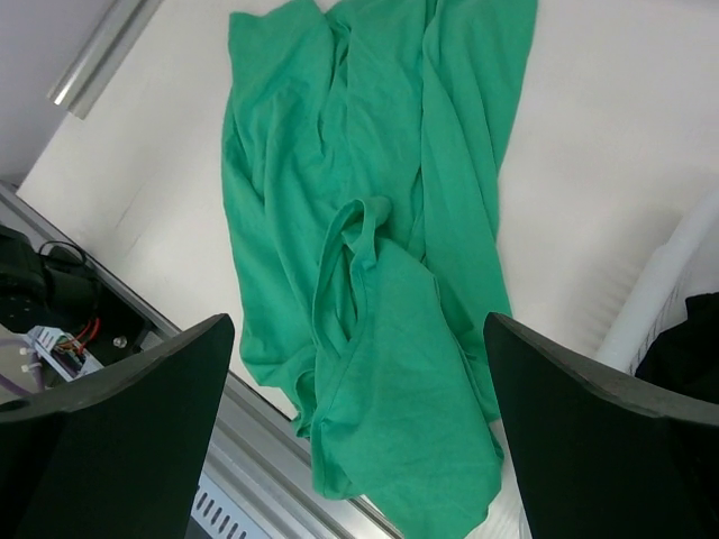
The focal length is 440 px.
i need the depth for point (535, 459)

10.9 cm

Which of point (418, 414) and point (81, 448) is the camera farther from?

point (418, 414)

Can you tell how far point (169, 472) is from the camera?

10.4 cm

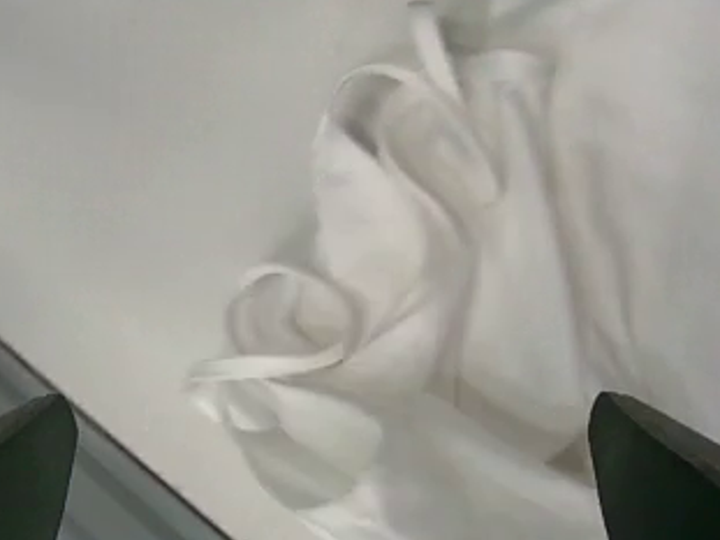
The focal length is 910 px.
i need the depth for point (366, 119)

33.7 cm

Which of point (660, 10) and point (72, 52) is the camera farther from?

point (72, 52)

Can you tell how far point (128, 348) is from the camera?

38.6 cm

